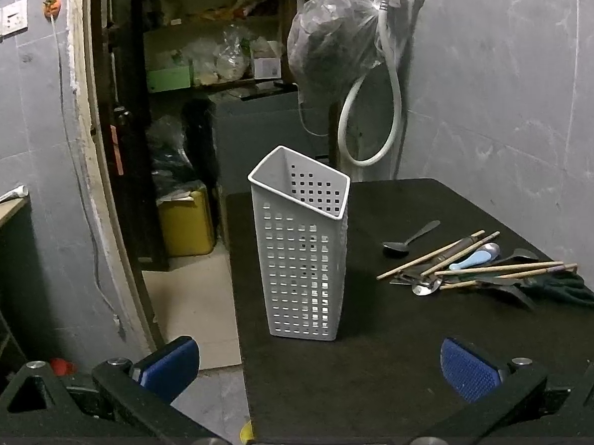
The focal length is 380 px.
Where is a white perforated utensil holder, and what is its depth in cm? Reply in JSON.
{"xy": [294, 232], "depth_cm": 33.4}
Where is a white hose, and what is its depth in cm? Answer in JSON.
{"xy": [384, 13], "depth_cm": 76.2}
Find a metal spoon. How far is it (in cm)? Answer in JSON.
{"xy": [395, 248], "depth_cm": 56.2}
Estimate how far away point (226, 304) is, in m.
1.63
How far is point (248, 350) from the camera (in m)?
0.39
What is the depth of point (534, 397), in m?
0.08
